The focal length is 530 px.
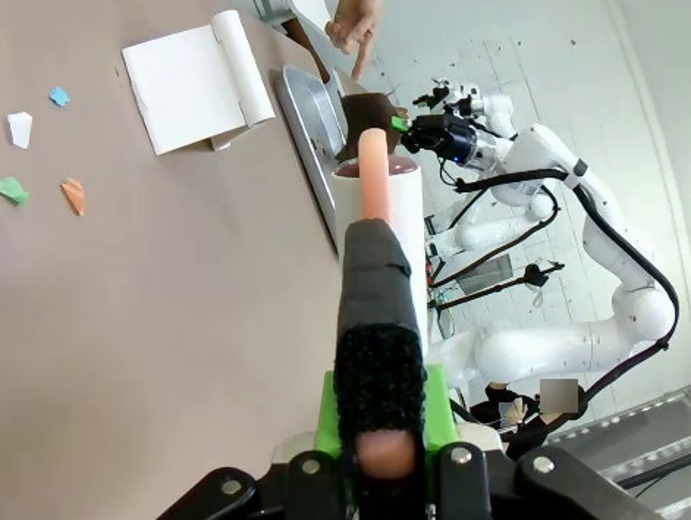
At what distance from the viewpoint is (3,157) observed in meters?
0.262

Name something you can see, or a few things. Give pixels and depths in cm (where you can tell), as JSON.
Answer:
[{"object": "scraps", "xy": [21, 130], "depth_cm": 28.0}, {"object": "lint roller", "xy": [389, 201]}]

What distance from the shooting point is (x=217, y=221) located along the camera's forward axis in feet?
1.685

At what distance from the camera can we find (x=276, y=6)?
1549mm

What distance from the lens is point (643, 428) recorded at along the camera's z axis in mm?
3727

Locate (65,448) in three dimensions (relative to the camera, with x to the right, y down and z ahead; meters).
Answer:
(-0.153, 0.101, 0.248)

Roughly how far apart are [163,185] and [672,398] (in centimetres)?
459.0

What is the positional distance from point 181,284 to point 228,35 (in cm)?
22.3

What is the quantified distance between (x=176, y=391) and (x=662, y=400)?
4.540m

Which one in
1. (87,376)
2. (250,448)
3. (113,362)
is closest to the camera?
(87,376)

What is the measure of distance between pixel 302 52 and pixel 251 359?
875mm

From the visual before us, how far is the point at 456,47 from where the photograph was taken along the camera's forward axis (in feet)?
12.131

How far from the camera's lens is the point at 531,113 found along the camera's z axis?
368.9cm

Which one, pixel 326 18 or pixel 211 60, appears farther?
pixel 326 18

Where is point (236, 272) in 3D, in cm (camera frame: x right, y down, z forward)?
(-10.8, 1.2, 51.8)

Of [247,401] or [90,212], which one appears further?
[247,401]

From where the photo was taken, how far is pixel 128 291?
34.8cm

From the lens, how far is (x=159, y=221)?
0.413m
